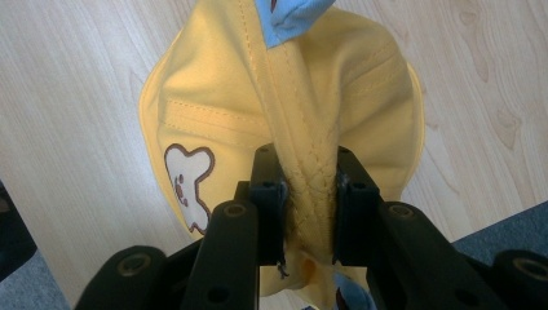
How far is the yellow hat @ x=284, y=122 away from the spot at x=206, y=69?
2.2 inches

How far is the spot at x=105, y=18 away from the spot at x=38, y=237?
7.3 inches

How far is the spot at x=429, y=229 away from the spot at x=22, y=253?
22.3 inches

How far is the spot at x=301, y=274 away from the spot at x=58, y=187?
8.9 inches

From where the camera is, is the spot at x=58, y=187 the more distant one compared to the yellow hat @ x=284, y=122?
yes

What's the depth to the spot at x=301, y=274?
3.8 inches

As seen in the photo, which lies farther from the camera: the spot at x=38, y=237 or the spot at x=429, y=229?
the spot at x=38, y=237

depth check: the spot at x=22, y=253 beyond the spot at x=105, y=18?
yes

